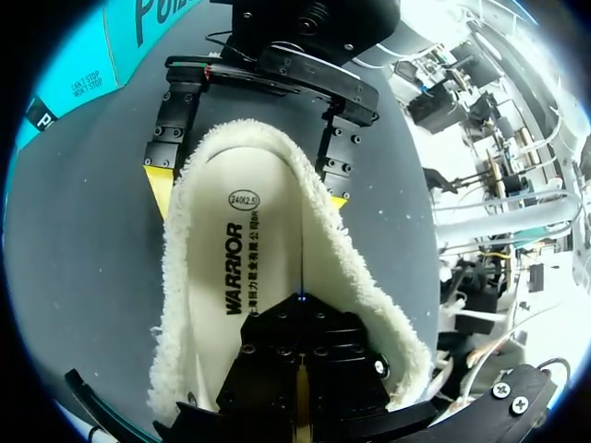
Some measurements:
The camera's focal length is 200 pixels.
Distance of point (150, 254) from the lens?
9.9 centimeters or so.
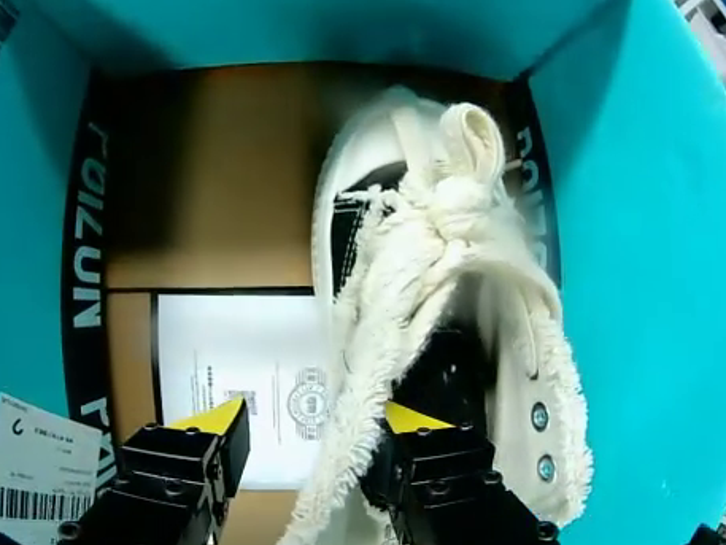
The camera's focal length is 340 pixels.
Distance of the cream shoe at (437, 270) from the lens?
8.8 centimeters or so.
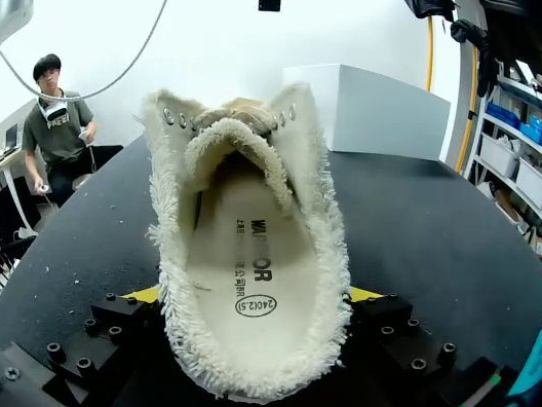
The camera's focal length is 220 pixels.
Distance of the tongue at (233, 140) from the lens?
10.7 centimeters or so.
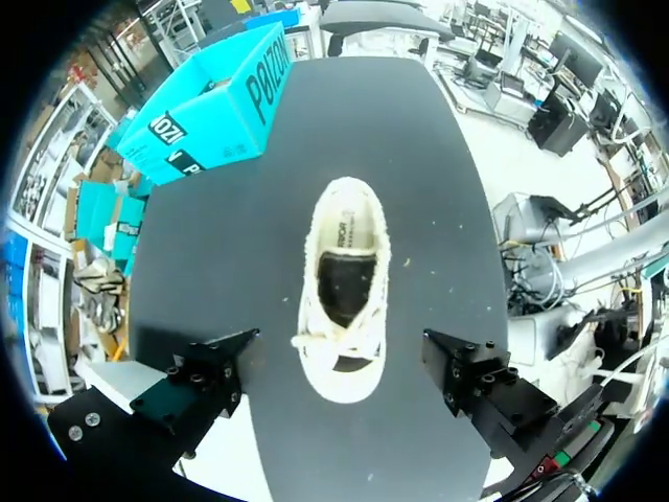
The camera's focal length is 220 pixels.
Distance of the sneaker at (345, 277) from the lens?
20.4 centimeters or so.
